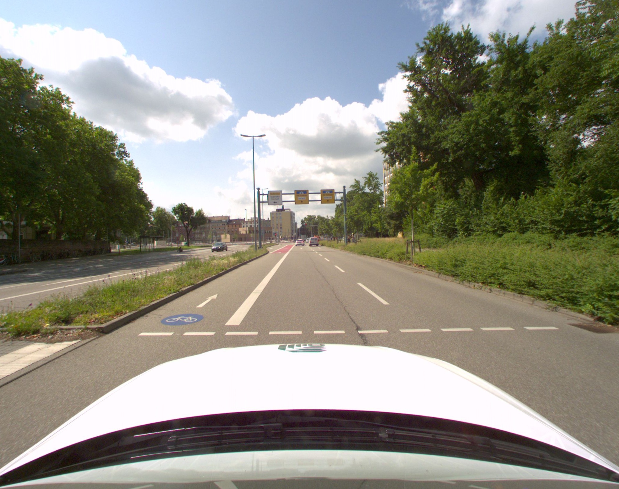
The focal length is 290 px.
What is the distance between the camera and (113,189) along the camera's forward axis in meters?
30.6

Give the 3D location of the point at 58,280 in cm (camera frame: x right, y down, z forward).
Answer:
(-1171, 165, 1290)

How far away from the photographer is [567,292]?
18.8 feet

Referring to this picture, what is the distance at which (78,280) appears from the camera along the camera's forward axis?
12503mm

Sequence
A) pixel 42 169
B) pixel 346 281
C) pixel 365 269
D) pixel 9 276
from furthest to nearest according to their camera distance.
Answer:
pixel 42 169
pixel 9 276
pixel 365 269
pixel 346 281

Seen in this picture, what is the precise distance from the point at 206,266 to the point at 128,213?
3368 cm

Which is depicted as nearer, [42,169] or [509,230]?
[509,230]

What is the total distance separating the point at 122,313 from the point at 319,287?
16.4 ft

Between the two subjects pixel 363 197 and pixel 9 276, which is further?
pixel 363 197

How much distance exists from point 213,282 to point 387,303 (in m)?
5.96

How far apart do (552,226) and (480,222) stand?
488 cm

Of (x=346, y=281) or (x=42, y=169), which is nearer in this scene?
(x=346, y=281)

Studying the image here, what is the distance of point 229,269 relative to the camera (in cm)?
1291

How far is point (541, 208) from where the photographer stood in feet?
49.7

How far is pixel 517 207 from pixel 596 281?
16174 millimetres

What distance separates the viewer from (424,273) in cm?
1162

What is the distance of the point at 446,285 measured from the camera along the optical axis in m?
8.75

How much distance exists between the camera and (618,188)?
40.9 ft

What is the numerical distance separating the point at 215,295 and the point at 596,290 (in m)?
7.87

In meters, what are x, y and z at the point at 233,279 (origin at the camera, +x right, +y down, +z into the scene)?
(-2.80, 1.26, 10.39)

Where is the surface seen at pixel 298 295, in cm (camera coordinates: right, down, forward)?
(-31, 130, 739)

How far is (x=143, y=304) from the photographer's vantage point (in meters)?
5.99

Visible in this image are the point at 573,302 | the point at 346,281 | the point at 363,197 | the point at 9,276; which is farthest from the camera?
the point at 363,197
